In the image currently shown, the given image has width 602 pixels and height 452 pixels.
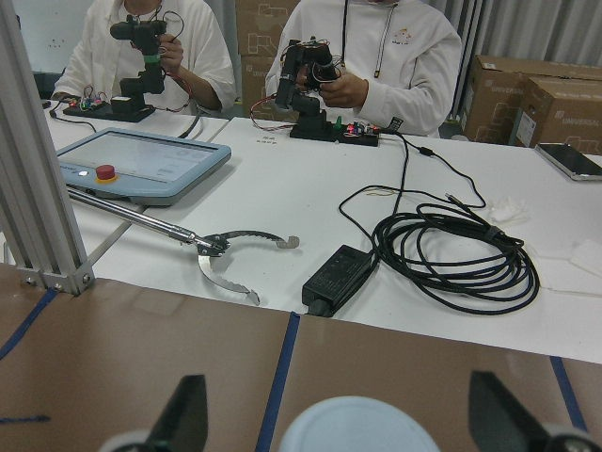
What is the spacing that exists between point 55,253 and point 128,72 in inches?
44.68

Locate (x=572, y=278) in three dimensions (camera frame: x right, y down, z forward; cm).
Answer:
(37.2, 7.2, 60.2)

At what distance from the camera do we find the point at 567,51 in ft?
9.271

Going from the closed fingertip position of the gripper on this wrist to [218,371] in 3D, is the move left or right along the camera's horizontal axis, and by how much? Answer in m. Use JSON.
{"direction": "left", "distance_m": 0.083}

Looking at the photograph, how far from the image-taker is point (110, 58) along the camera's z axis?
4.483 ft

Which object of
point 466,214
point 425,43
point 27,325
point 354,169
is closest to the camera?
point 27,325

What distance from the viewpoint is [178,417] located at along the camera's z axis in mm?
118

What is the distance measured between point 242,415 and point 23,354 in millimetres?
200

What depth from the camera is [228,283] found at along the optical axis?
0.552 metres

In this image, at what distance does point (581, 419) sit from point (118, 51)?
145.9 cm

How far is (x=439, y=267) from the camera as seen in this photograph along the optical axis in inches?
23.76

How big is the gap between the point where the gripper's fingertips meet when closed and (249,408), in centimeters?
20.8

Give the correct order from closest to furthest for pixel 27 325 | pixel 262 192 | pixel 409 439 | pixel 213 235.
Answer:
pixel 409 439
pixel 27 325
pixel 213 235
pixel 262 192

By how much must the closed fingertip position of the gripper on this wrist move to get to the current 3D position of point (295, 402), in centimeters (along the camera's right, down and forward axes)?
(-1.7, 8.2, 18.7)

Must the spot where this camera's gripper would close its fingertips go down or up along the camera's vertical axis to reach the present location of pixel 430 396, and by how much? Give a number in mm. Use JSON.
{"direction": "down", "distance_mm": 81}

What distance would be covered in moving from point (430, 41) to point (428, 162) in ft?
1.731

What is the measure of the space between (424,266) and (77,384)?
17.19 inches

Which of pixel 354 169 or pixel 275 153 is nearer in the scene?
pixel 354 169

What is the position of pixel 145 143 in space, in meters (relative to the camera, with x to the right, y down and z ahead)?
(-0.307, -0.160, 0.852)

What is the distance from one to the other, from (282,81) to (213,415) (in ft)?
2.600

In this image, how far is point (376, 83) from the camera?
3.829ft

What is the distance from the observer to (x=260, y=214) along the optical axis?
0.713m

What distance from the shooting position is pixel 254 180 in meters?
0.811

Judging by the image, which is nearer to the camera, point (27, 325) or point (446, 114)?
point (27, 325)

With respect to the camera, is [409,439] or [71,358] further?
[71,358]

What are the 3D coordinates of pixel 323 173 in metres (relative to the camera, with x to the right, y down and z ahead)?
(0.039, -0.101, 0.842)

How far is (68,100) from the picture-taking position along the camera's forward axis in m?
1.080
